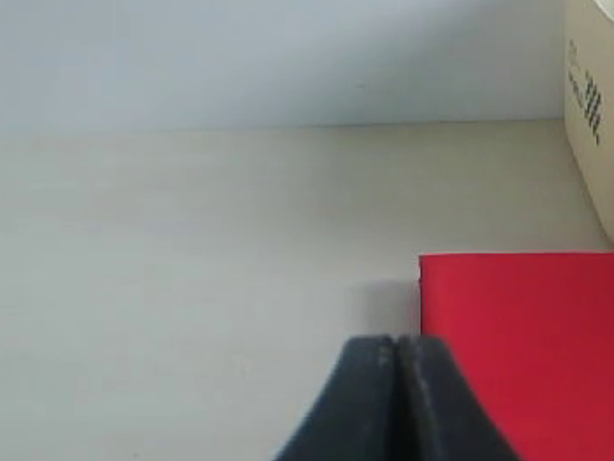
Given 30 inches, is the point at x=291, y=217 nearer the camera than that? Reply YES or NO.
YES

depth of the point at x=9, y=259
(in inches)
20.5 inches

Is the point at x=217, y=199 nearer the camera than the point at x=37, y=363 is? Reply YES or NO.
NO

